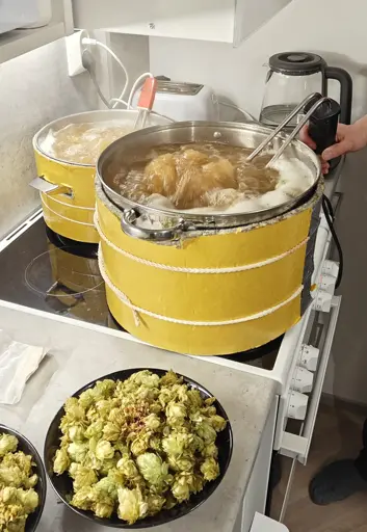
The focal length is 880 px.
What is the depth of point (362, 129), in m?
1.960
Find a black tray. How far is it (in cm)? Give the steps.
Location: (162, 515)
Edge pixels: (46, 466), (231, 455)
Apparent size = sqrt((231 - 46)**2 + (466 - 455)**2) = 185 px
Physical size ~ 27.2 cm
Distance from the camera = focal length * physical size / apparent size = 880 * 27.2 / 185 = 129.4 cm
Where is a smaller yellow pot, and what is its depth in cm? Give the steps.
Location: (73, 178)
Edge pixels: (54, 231), (98, 111)
Apparent size = sqrt((98 - 54)**2 + (231 - 111)**2) = 128 px
Physical size ~ 25.6 cm
Distance from the camera = focal length * physical size / apparent size = 880 * 25.6 / 128 = 176.0 cm
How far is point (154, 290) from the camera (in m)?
1.476
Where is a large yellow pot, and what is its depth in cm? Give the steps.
Location: (200, 292)
Edge pixels: (106, 286), (304, 277)
Apparent size = sqrt((304 - 106)**2 + (286 - 277)**2) = 198 px
Physical size ~ 33.2 cm
Distance from the camera = focal length * physical size / apparent size = 880 * 33.2 / 198 = 147.6 cm
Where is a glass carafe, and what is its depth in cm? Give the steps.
Location: (300, 85)
Edge pixels: (264, 94), (349, 76)
Apparent size = sqrt((349 - 264)**2 + (94 - 76)**2) = 87 px
Physical size ~ 19.9 cm
Distance from the camera = focal length * physical size / apparent size = 880 * 19.9 / 87 = 201.3 cm
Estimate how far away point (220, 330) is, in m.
1.508
